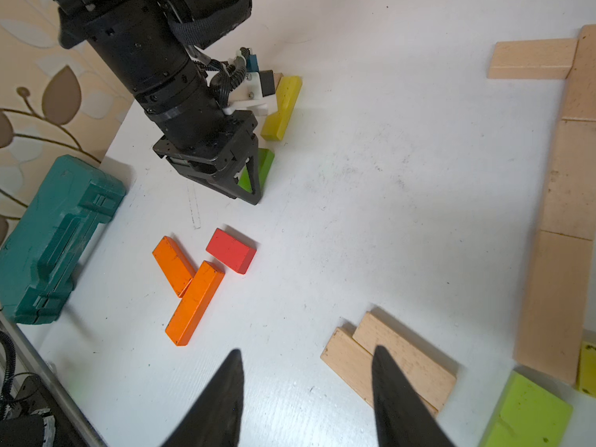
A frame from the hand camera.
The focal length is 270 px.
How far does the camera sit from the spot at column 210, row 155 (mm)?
About 238 millimeters.
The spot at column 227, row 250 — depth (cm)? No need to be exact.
About 31 centimeters.
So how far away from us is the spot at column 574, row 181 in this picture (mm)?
About 193 millimeters.
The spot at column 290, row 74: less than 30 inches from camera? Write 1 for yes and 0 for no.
1
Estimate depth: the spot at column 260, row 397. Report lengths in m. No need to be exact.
About 0.26 meters.
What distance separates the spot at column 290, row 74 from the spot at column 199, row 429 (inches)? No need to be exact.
About 16 inches.
